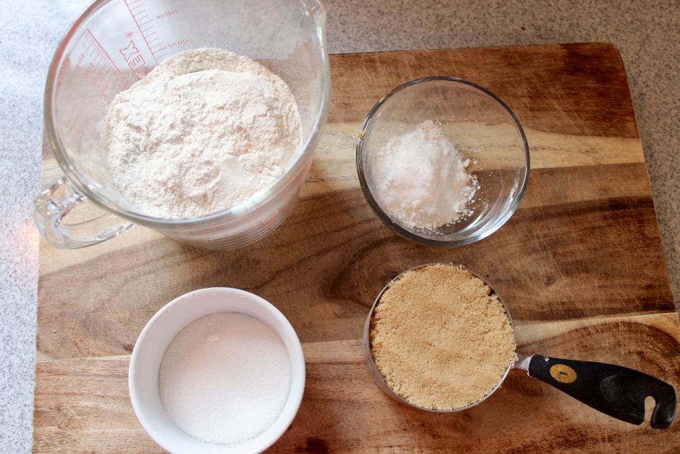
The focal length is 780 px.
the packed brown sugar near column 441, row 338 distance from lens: 455 mm
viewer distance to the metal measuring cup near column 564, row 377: 449 mm
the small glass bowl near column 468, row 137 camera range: 499 mm
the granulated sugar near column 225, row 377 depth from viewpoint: 448 mm
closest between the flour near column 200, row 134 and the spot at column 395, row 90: the flour near column 200, row 134
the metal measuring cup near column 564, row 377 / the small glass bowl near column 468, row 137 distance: 160 mm
